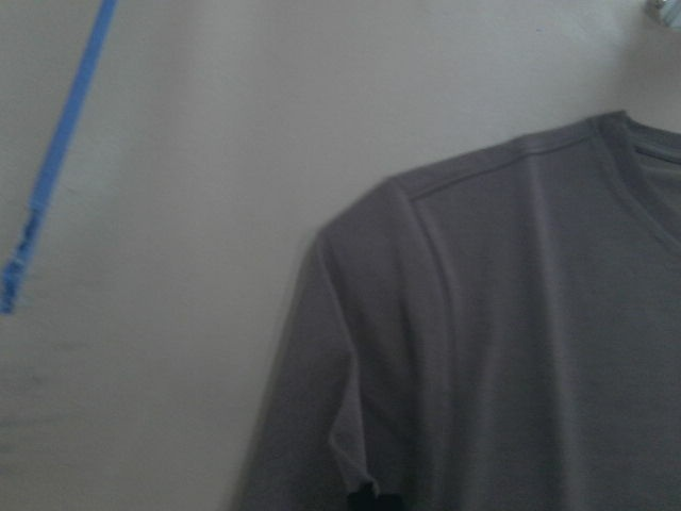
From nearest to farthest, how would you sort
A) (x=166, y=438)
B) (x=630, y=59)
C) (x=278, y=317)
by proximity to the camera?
(x=166, y=438), (x=278, y=317), (x=630, y=59)

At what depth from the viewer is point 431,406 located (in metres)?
0.223

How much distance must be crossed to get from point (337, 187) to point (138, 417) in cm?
14.7

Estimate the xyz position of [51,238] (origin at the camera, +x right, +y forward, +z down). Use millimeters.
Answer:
(-140, 240, -9)

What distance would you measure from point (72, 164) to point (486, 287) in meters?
0.223

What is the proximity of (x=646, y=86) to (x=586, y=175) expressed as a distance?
9.2 cm

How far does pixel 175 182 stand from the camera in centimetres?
25.9

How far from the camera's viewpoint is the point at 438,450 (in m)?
0.215

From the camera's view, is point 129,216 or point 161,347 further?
point 129,216

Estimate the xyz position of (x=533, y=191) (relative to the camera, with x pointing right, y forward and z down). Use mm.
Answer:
(108, 277, -38)

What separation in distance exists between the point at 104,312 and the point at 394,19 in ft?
0.823

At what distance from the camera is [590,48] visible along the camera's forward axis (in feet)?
1.081

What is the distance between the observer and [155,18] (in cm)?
30.6

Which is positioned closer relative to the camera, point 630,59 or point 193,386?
point 193,386

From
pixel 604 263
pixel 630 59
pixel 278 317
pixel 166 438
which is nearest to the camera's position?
pixel 166 438

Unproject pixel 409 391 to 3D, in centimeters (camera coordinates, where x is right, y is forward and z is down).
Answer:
(3.1, 22.5, 6.0)

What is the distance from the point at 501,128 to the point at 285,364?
188 mm

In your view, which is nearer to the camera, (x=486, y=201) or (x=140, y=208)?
(x=140, y=208)

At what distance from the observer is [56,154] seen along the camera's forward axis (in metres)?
0.259

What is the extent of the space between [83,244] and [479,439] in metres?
0.206

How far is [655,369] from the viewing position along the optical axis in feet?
0.785

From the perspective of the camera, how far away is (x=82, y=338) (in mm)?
222

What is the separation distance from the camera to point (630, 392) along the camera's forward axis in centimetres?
23.3
